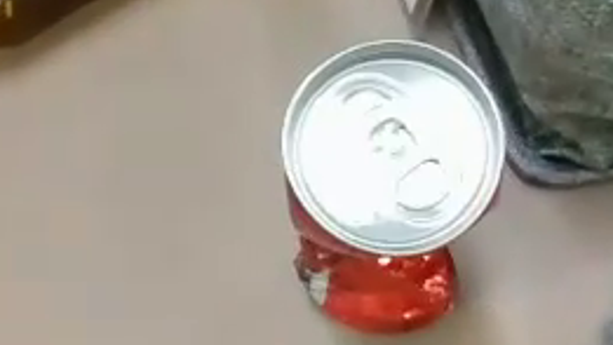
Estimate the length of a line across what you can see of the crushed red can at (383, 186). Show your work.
Actual size ≈ 4.7 cm
Edges: (290, 186), (496, 186)
Size in pixels = 496 - 290 = 206 px
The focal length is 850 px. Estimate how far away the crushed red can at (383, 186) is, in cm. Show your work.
Distance from the camera = focal length · actual size / size in pixels = 850 · 4.7 / 206 = 19.4 cm
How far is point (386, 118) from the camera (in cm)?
19.6
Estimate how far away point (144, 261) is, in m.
0.330
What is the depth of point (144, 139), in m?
0.355
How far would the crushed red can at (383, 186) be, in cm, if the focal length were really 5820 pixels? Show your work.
Distance from the camera = focal length · actual size / size in pixels = 5820 · 4.7 / 206 = 132.8 cm
